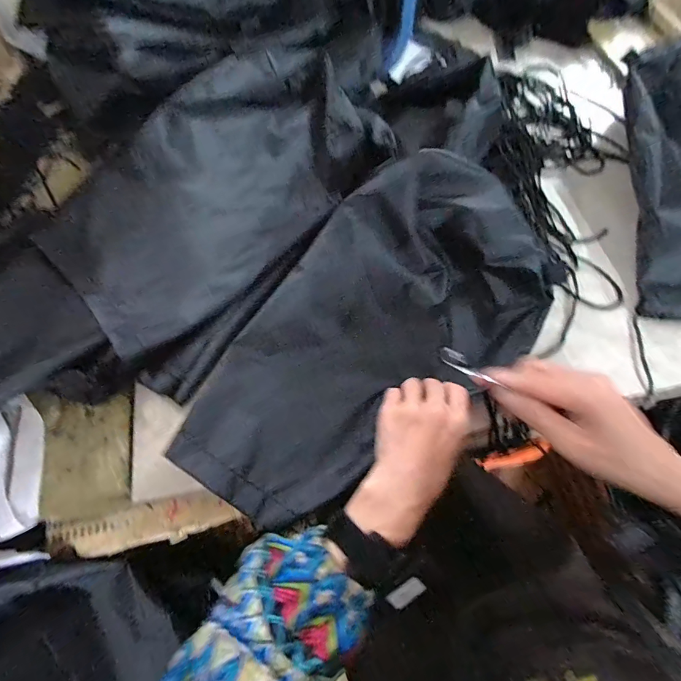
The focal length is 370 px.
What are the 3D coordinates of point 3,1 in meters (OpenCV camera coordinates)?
(-0.591, -0.594, 0.652)

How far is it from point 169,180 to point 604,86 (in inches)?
27.65

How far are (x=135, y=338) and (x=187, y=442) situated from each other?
0.130 metres

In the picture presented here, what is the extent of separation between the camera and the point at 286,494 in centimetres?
36.5

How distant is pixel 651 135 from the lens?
0.465m

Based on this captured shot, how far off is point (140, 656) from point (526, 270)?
0.769m

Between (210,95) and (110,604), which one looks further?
(110,604)

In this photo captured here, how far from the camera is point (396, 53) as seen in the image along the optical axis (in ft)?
1.875

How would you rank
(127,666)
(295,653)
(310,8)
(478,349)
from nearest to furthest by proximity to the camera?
(295,653) → (478,349) → (310,8) → (127,666)

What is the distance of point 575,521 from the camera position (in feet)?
1.218

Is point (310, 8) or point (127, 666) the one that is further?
point (127, 666)

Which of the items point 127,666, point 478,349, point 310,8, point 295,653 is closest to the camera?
point 295,653

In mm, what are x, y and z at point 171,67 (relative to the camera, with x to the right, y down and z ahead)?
(-226, -365, 497)

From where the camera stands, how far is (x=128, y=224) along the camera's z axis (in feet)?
1.625

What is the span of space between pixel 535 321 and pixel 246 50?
0.484 metres

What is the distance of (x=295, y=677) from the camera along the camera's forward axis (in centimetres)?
24.6

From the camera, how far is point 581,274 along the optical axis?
1.517 feet

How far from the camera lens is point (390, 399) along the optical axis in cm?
35.4

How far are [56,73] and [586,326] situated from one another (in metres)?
0.805

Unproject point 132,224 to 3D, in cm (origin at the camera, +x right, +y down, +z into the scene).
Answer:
(-27.7, -15.5, 49.6)

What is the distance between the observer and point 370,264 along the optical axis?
0.419m

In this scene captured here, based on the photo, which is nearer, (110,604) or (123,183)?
(123,183)

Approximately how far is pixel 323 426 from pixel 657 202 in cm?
47.2
